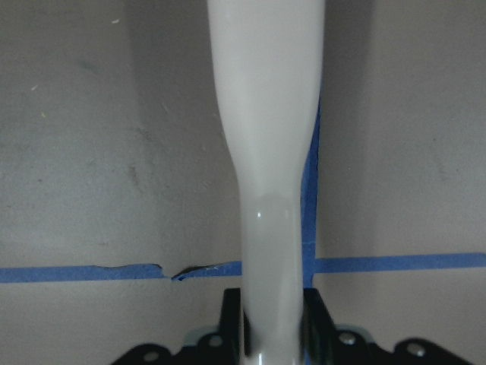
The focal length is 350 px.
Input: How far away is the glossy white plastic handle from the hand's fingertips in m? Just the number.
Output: 0.114
